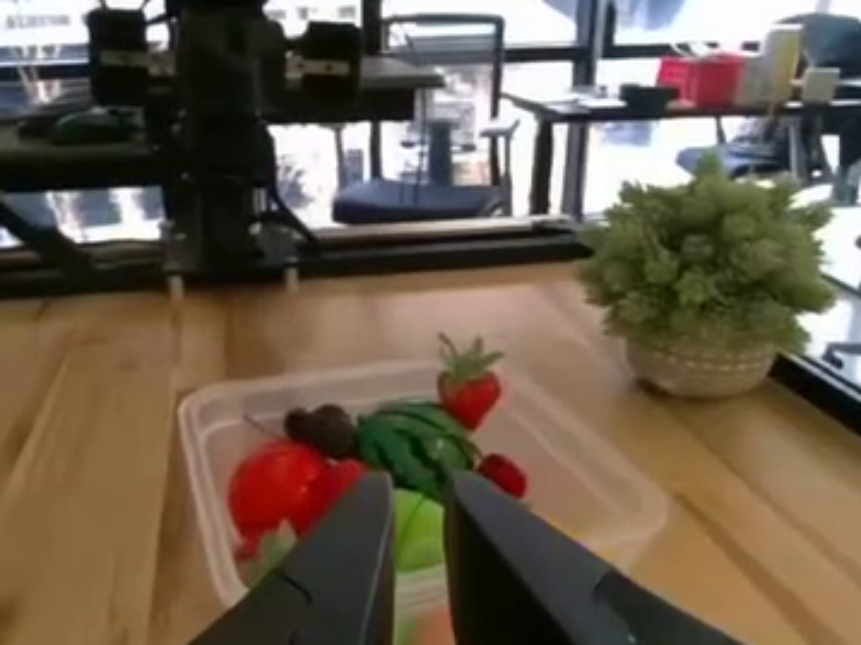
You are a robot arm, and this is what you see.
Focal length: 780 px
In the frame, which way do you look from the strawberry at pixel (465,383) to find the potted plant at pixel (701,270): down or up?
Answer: up
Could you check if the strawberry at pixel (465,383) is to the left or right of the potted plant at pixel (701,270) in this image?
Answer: left
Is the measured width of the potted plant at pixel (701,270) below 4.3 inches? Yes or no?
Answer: no
